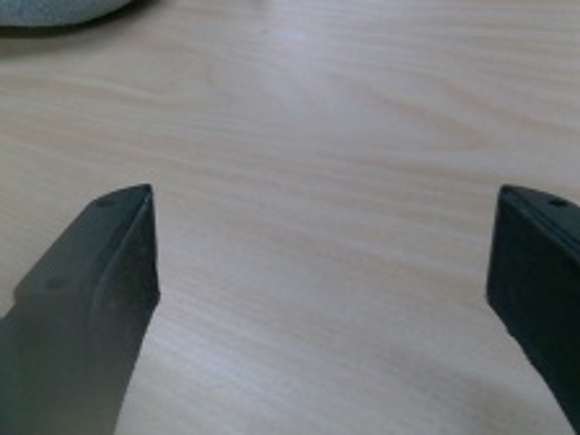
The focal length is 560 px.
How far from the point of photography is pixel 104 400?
0.074 metres

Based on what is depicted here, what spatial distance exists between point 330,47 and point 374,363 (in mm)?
137

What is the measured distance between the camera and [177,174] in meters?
0.201

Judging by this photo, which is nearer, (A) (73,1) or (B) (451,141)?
(B) (451,141)

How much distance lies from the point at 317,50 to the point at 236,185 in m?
0.075

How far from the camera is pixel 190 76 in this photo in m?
0.236

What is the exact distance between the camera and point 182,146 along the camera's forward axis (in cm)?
21.0

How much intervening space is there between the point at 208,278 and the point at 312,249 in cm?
3.2

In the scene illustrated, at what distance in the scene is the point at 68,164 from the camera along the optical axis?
217 mm

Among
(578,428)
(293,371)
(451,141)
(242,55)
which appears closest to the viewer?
(578,428)

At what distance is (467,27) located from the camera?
0.718 ft

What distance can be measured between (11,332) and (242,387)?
0.293 ft

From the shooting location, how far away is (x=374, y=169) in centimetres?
18.3

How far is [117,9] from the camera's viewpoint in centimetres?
27.9

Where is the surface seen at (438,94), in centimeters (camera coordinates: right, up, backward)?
(5.2, 4.4, -19.8)

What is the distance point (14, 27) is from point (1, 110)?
8.0 cm

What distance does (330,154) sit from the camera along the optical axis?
0.192 m

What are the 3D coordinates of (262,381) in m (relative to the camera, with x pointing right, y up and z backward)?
(-0.007, -0.042, -0.146)

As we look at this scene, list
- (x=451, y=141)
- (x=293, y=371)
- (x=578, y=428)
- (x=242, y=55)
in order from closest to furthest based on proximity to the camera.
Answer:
(x=578, y=428) < (x=293, y=371) < (x=451, y=141) < (x=242, y=55)

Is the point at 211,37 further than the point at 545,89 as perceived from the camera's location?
Yes

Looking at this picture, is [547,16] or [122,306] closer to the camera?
[122,306]

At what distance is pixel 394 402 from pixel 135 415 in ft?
0.218

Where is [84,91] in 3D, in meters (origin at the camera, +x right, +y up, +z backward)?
(-0.092, 0.056, -0.247)
